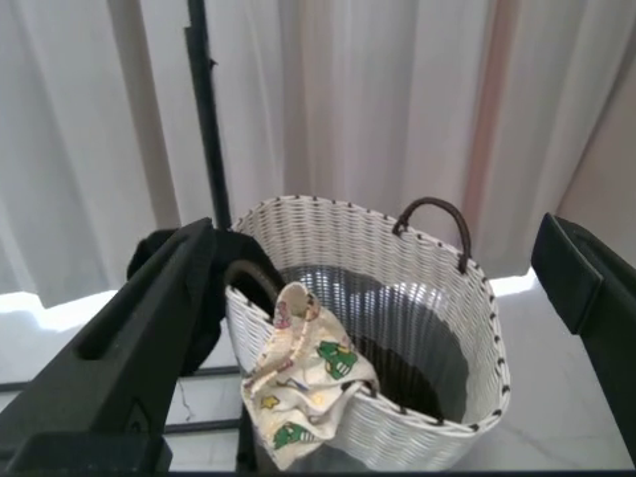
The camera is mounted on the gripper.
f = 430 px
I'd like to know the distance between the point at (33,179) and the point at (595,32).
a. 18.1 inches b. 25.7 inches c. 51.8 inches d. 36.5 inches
c. 51.8 inches
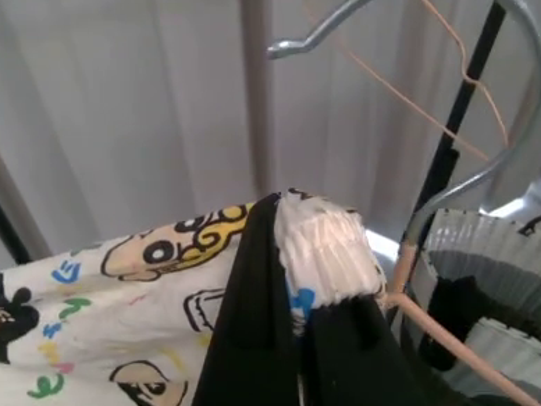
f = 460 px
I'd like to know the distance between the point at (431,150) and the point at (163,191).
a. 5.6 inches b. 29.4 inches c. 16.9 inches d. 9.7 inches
b. 29.4 inches
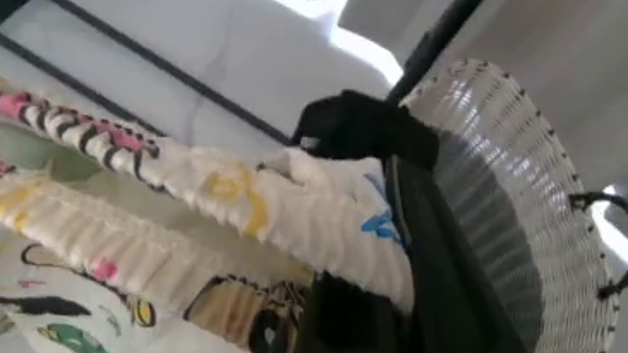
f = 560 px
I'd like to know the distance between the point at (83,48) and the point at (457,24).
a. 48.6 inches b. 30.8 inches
b. 30.8 inches
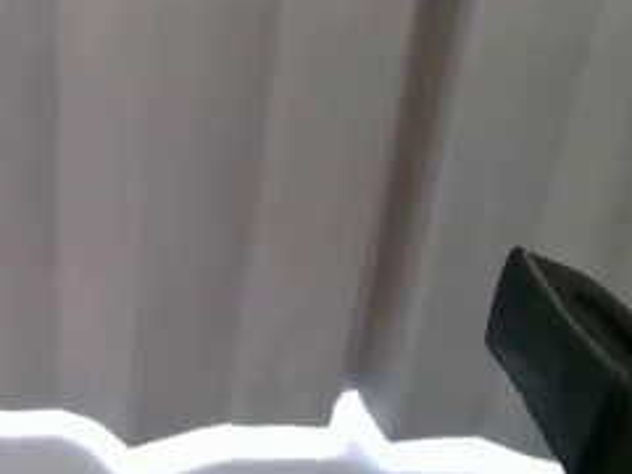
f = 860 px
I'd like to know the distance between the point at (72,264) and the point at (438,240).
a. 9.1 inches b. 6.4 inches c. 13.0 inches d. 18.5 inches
d. 18.5 inches
